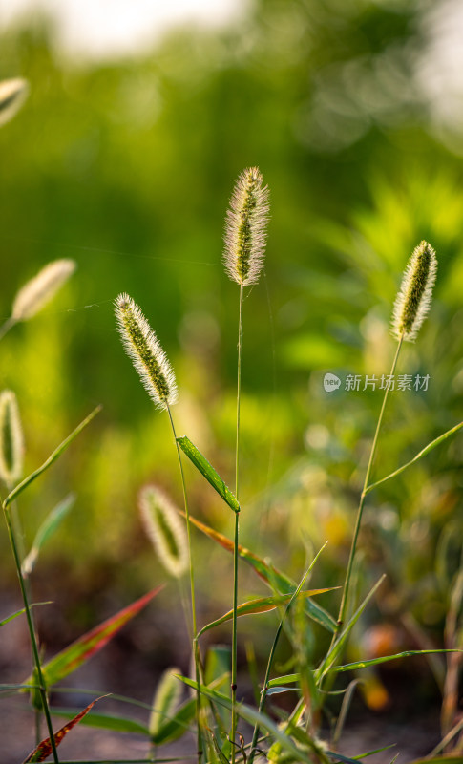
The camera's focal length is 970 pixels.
Distance of the foxtail grass plant at 164,400 from the lens? Answer in a sentence.
The depth is 41.4 centimetres.

Distance of the slender green stem at 363,501 from the lens? Answer in a sentence.
The depth is 43.3 centimetres.

Distance of the curved grass blade at 268,573 from the lens? Answer in a sentence.
The depth is 45.2 centimetres.

Distance of the point at 8,455 from the lens? Answer in a sentence.
The depth is 48.4 centimetres.

Distance of the point at 13,456 from the lens? Answer in a sentence.
The depth is 48.4 centimetres.

Distance of the point at 131,328 from the lens? Answer in a sentence.
The depth is 40.2 centimetres.

Tell me how far into the scene the point at 129,318 sits, measured from the camera. Tell me briefly.
40.1 centimetres, roughly.

